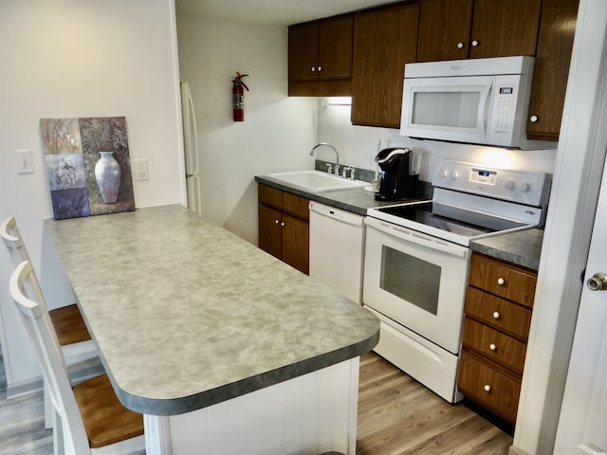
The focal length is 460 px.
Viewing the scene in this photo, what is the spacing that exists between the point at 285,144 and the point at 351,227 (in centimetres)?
150

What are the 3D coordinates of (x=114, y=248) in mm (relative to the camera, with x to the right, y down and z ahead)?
(-838, 94, 2027)

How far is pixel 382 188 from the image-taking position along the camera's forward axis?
3152 millimetres

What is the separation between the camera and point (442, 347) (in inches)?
97.0

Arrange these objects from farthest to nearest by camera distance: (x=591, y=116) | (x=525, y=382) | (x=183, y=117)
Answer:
(x=183, y=117), (x=525, y=382), (x=591, y=116)

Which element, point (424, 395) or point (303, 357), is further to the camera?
point (424, 395)

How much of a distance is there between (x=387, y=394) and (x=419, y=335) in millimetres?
378

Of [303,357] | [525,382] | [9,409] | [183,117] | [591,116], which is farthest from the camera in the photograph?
[183,117]

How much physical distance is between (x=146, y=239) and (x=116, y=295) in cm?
66

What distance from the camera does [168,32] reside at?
2627mm

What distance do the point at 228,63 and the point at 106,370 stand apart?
10.2ft

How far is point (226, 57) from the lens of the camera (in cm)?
373

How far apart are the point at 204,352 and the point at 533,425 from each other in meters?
1.59

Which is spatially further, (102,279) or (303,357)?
(102,279)

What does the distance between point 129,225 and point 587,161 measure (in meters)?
2.11

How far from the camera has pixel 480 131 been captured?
7.80 ft

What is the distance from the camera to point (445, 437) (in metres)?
2.24

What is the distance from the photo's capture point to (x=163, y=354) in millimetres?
1179

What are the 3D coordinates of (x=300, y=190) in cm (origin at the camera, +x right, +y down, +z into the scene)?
(-3, -28, 348)

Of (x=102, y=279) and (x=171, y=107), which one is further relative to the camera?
(x=171, y=107)

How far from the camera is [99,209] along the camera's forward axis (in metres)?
2.62

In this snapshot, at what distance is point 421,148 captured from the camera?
3221mm

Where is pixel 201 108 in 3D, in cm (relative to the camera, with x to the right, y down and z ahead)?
(-83, -97, 371)
